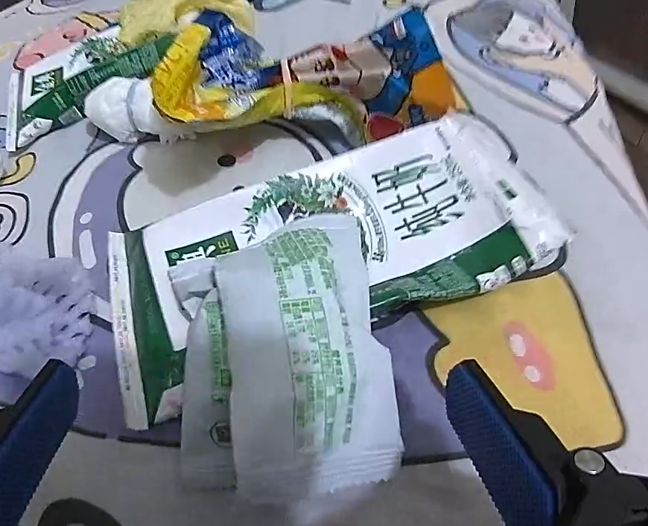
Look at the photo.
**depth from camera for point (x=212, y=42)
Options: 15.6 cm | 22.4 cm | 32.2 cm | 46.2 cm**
22.4 cm

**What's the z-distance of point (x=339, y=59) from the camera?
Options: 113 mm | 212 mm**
212 mm

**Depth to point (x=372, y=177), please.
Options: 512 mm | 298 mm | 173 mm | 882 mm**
173 mm

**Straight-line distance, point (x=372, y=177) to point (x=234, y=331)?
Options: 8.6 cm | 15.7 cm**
8.6 cm

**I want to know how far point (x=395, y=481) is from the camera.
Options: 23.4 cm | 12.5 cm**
12.5 cm

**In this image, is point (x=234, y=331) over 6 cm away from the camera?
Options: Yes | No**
Yes

